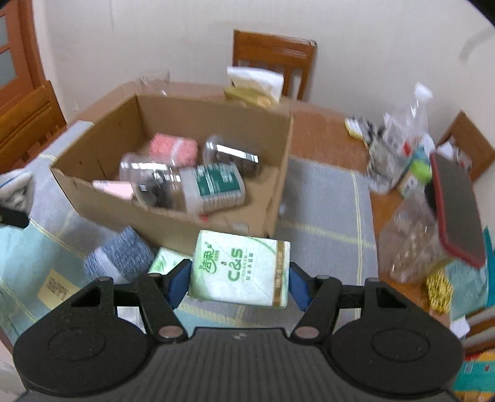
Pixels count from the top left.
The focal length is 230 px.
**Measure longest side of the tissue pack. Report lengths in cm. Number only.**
5.3

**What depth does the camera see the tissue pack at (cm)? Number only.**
11.9

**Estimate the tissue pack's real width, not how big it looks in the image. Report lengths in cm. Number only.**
3.7

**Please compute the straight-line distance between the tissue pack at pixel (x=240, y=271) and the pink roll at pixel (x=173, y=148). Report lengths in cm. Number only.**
29.8

